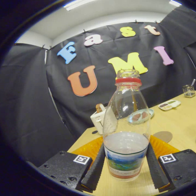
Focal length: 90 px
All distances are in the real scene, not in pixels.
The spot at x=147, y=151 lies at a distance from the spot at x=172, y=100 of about 0.773 m.
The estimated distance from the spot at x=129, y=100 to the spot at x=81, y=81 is 0.856 m.
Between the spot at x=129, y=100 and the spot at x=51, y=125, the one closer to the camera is the spot at x=129, y=100.
